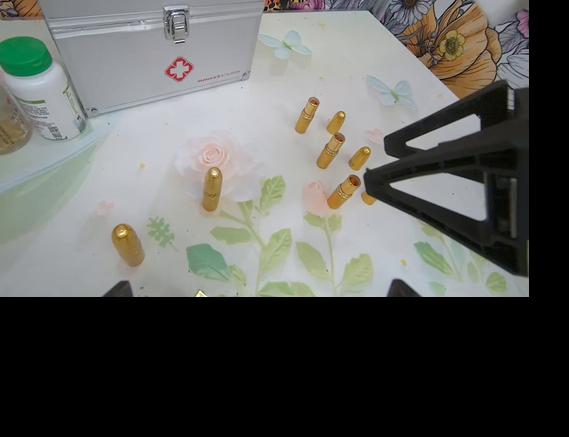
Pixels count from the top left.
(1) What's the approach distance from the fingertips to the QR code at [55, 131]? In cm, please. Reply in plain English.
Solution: Close to 21.8 centimeters.
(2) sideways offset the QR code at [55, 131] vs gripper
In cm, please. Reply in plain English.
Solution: Close to 24.3 centimeters to the left.
